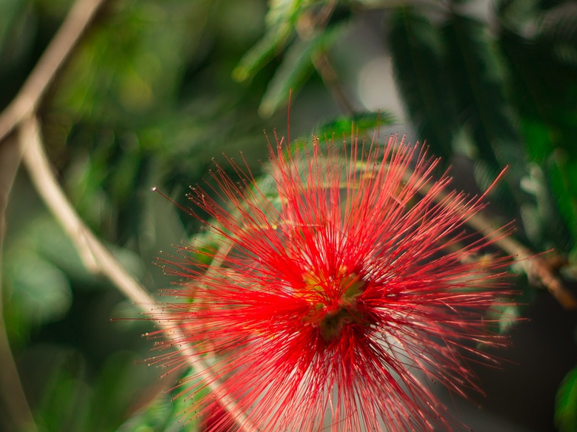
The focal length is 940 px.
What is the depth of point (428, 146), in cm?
17.8
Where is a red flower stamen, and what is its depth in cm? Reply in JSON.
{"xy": [338, 302], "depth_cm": 17.1}
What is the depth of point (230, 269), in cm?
17.3
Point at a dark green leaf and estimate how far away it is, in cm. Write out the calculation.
Location: (484, 103)
Edges: (455, 12), (512, 208)
Size in pixels = sqrt((512 - 455)^2 + (208 - 12)^2) = 204 px
Actual size ≈ 4.0 cm
Depth = focal length * actual size / size in pixels = 940 * 4.0 / 204 = 18.4 cm
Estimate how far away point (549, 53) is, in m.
0.19
